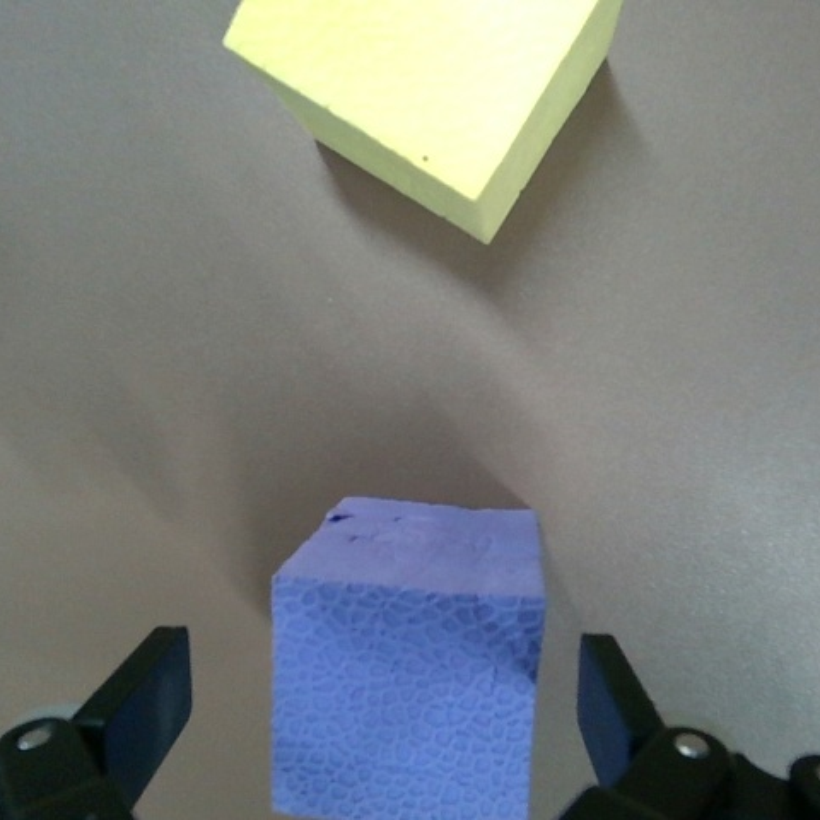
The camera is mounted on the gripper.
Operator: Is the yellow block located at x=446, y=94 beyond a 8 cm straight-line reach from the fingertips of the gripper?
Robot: Yes.
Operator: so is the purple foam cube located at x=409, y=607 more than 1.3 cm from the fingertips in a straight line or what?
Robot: Yes.
